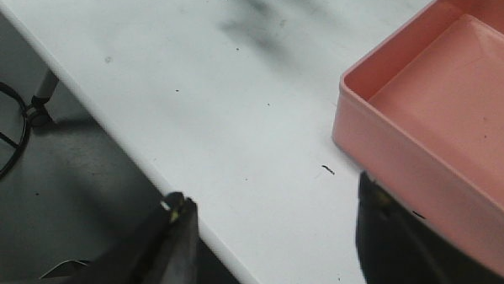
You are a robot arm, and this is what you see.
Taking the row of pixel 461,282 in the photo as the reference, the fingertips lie above it.
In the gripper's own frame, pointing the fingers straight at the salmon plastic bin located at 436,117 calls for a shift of 191 millimeters to the right and 112 millimeters down.
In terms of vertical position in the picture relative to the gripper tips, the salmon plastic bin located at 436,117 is further up.
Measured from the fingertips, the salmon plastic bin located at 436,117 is 415 millimeters away.
